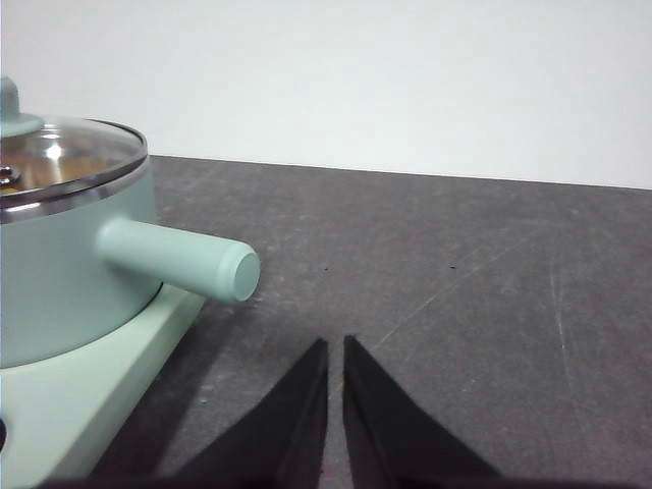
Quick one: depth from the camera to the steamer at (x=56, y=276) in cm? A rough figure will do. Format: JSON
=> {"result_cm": 23}
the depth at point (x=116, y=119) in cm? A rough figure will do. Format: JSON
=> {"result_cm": 75}
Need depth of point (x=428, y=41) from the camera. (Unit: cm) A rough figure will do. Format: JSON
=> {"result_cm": 64}
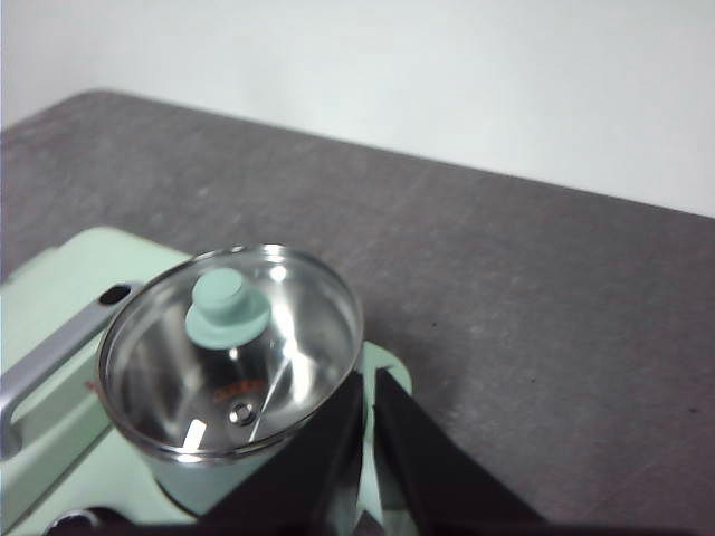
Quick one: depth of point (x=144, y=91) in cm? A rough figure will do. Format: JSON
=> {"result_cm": 92}
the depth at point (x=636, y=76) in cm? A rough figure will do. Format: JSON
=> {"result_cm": 55}
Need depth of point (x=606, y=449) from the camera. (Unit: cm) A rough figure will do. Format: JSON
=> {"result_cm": 40}
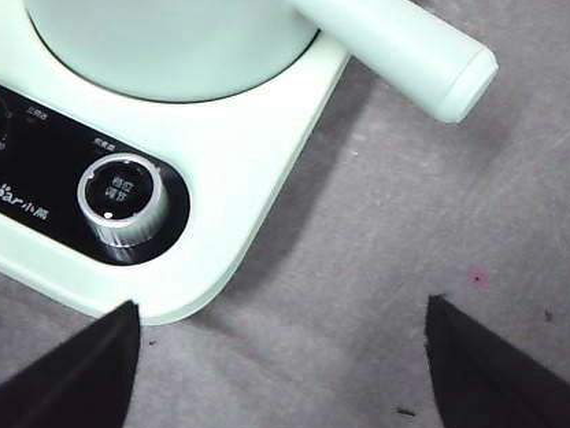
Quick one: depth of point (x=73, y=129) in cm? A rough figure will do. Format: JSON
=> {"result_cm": 27}
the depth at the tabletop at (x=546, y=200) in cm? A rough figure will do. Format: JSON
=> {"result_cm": 33}
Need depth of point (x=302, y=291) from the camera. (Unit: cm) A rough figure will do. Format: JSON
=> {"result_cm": 31}
